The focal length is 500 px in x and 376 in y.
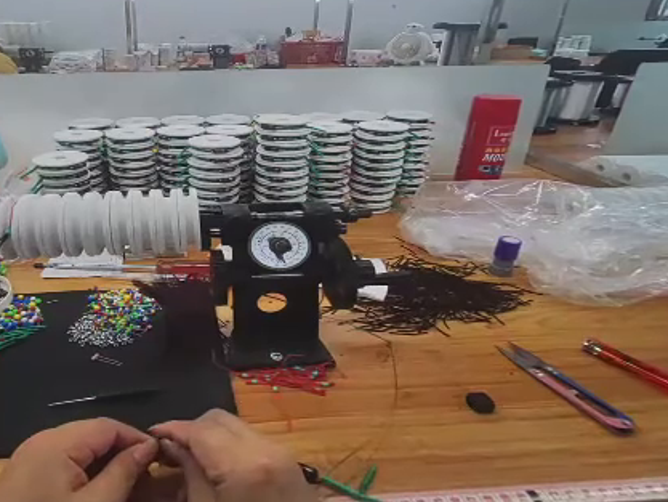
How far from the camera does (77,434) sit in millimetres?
288

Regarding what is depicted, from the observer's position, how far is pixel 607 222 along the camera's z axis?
607mm

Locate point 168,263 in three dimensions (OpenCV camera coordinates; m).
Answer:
(-0.184, 0.022, 0.562)

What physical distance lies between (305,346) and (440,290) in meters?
0.203

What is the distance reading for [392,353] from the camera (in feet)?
1.661

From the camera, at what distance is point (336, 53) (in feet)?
10.137

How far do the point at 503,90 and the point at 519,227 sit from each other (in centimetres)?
37.3

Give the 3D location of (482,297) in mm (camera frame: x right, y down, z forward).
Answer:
(143, 56, 614)

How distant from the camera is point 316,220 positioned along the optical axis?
424mm

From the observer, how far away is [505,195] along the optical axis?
71.2 cm

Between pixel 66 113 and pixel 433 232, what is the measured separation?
1.903 ft

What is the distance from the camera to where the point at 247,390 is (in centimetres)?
43.1

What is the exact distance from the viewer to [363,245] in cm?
70.8

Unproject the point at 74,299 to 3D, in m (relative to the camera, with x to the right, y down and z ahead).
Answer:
(-0.261, 0.071, 0.494)

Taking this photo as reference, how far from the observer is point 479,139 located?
874 millimetres
